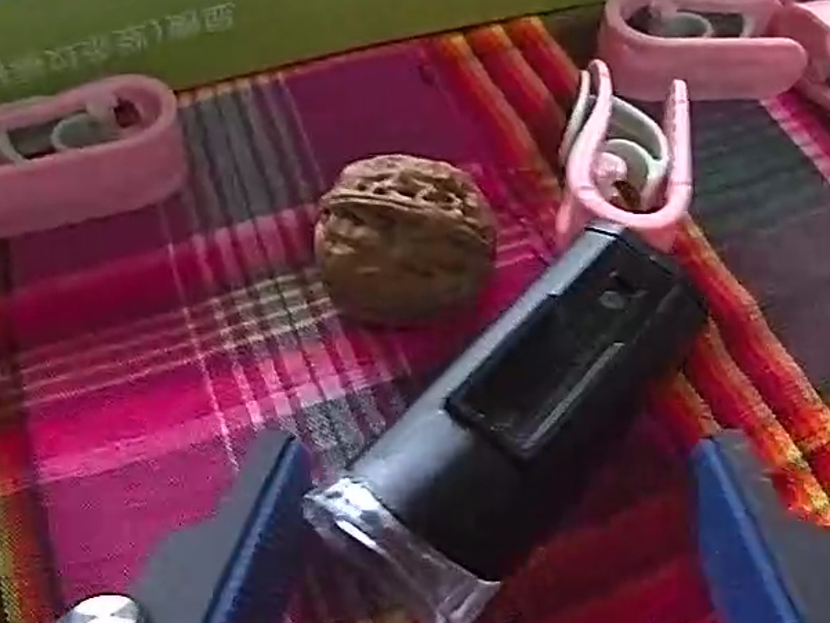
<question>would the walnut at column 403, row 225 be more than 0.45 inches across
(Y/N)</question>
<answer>Y.</answer>
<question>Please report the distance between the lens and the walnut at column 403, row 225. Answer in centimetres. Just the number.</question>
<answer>13.0</answer>
